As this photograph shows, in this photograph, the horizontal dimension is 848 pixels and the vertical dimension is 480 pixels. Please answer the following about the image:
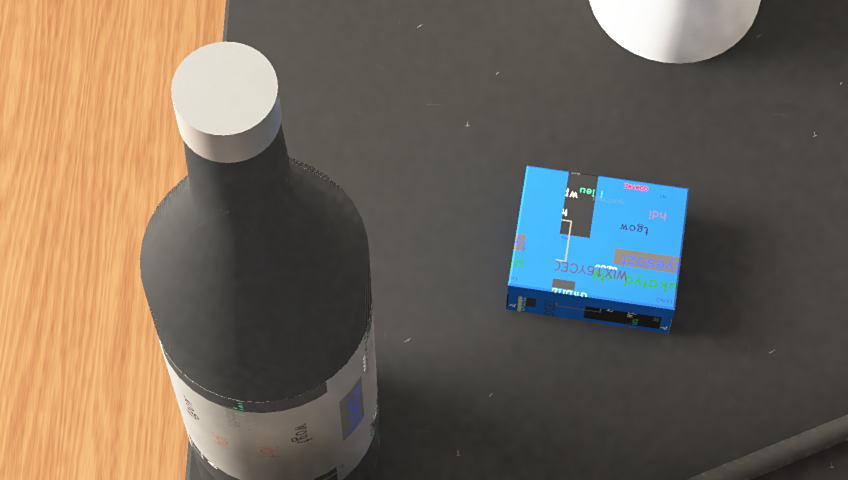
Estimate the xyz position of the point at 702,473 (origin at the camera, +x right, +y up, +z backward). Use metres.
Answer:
(0.113, -0.095, -0.848)

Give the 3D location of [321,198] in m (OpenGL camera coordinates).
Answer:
(-0.033, 0.013, -0.666)

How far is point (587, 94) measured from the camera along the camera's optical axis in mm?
930

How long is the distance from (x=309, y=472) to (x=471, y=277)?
144mm

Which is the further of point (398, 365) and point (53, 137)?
point (53, 137)

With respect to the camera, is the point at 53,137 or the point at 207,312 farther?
the point at 53,137

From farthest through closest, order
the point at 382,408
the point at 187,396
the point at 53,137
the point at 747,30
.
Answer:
the point at 53,137 → the point at 747,30 → the point at 382,408 → the point at 187,396

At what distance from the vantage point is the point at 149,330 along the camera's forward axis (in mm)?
1907

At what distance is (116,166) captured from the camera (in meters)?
1.98

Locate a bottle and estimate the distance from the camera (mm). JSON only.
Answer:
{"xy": [260, 288], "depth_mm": 655}

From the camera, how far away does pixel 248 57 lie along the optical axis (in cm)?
59.3

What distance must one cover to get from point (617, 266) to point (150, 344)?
1.09m

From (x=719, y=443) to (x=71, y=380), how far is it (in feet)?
3.66

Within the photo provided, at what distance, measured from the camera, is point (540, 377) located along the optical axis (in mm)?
874

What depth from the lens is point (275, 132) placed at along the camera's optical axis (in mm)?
599

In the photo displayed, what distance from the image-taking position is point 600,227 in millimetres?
873

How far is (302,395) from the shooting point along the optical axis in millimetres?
712
